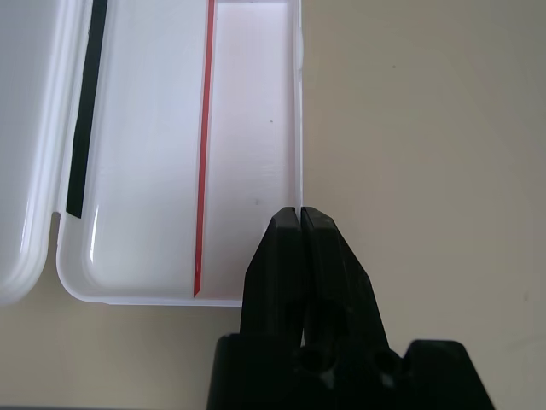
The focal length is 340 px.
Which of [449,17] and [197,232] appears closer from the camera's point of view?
[197,232]

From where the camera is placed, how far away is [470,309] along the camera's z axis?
131mm

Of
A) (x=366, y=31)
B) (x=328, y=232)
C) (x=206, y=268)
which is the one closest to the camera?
(x=328, y=232)

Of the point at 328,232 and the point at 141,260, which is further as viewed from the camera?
the point at 141,260

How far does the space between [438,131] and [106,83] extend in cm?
15.2

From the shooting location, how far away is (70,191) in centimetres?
13.6

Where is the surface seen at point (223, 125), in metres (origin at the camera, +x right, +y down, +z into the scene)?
(-0.022, -0.036, 0.148)

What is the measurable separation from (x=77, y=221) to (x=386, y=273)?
0.126 meters

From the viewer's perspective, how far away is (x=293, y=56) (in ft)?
0.522

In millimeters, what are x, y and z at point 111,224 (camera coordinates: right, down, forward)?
(-66, 6, 136)

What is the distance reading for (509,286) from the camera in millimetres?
132

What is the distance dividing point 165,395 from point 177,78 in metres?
0.133

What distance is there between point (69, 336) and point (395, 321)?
5.29 inches

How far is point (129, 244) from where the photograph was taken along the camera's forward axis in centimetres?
13.5

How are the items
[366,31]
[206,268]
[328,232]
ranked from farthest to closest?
[366,31]
[206,268]
[328,232]

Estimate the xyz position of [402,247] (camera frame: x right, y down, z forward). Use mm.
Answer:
(53, 16, 140)

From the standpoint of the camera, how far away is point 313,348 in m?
0.064

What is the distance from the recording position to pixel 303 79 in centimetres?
16.3

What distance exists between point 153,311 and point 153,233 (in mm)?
31

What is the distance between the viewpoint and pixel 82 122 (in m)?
0.144

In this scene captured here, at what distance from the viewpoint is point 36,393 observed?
5.35 inches

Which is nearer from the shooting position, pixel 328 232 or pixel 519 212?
pixel 328 232

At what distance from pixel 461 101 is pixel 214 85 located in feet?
0.380
